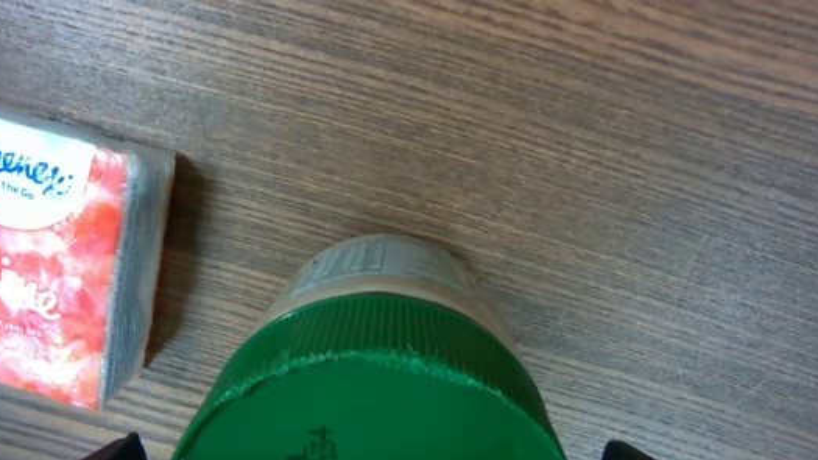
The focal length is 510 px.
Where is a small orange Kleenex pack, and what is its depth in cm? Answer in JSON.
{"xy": [35, 251], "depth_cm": 12.7}
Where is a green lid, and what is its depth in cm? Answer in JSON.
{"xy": [368, 459], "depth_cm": 7.4}
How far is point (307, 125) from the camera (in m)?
0.141
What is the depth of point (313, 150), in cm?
14.3
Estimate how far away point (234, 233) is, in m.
0.151
